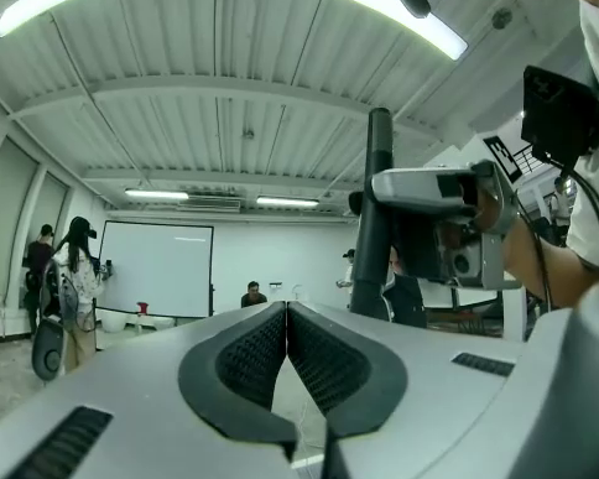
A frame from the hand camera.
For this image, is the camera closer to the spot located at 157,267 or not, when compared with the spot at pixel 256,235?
yes

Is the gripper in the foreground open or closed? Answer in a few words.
It looks closed, or nearly so.

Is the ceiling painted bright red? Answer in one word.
No

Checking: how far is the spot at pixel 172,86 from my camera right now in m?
1.25 metres

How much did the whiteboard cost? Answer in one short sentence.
I can't tell the whiteboard's price from a photo.

